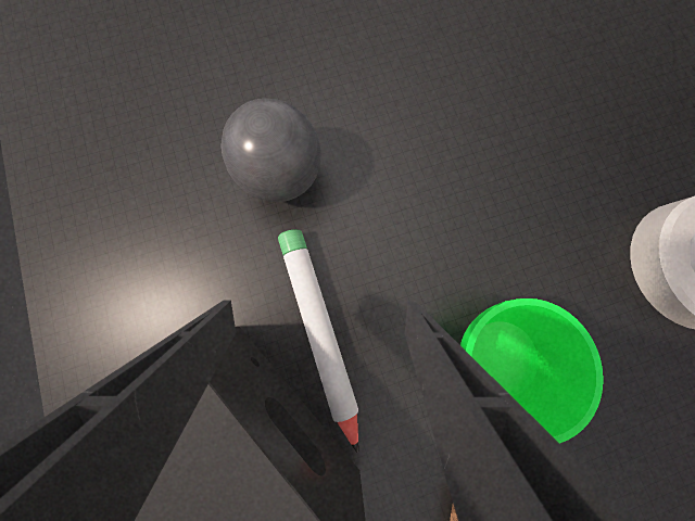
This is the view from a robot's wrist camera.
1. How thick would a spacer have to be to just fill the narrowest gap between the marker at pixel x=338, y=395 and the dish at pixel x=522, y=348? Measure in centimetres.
6.2
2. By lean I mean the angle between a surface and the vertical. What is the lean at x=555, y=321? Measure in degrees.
14
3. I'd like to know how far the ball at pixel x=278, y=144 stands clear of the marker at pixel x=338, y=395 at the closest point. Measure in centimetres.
1.8
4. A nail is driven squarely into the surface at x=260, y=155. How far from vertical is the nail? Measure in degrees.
34
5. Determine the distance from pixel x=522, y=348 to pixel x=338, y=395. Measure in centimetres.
12.0
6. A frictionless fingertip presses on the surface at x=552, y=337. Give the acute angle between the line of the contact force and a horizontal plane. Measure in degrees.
26
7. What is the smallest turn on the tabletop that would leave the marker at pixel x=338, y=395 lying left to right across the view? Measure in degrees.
71
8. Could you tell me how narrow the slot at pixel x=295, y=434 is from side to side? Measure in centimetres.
2.0
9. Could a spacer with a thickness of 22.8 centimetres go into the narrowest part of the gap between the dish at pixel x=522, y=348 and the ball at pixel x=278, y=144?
No.
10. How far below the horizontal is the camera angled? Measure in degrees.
81
